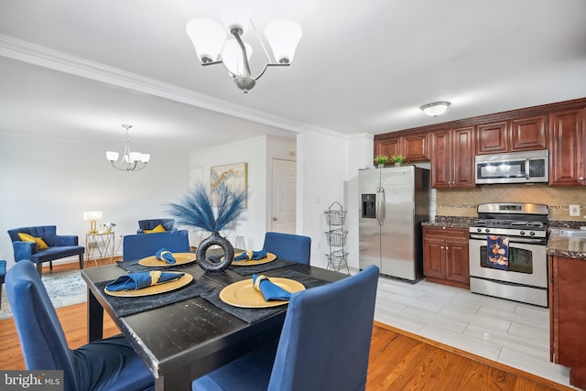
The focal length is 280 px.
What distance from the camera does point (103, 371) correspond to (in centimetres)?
118

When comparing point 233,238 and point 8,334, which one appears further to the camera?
point 233,238

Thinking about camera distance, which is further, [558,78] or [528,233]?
[528,233]

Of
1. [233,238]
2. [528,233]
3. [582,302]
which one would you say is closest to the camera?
[582,302]

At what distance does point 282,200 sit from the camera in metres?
5.17

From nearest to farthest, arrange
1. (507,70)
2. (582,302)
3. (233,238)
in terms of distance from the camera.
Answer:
(582,302) → (507,70) → (233,238)

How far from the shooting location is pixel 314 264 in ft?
14.1

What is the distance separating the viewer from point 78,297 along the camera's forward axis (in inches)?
135

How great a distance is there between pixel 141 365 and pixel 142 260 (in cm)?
82

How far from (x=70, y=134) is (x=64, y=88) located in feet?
8.45

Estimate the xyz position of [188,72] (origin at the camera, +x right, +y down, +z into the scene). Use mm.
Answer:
(-887, -1038, 2383)

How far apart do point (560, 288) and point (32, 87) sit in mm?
4689

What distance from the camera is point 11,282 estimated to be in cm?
96

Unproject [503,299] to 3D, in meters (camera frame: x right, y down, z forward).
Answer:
(2.44, 1.21, 3.27)

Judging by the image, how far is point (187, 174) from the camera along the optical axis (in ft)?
23.0

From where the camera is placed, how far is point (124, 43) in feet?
6.35

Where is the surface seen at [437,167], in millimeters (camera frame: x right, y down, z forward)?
(2070, -407, 4043)

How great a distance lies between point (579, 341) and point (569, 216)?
7.16 feet

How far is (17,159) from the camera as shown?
15.7ft

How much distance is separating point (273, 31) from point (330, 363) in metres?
1.47

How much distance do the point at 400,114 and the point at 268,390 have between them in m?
3.46

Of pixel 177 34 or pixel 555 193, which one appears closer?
pixel 177 34

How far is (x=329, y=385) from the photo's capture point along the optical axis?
94 centimetres
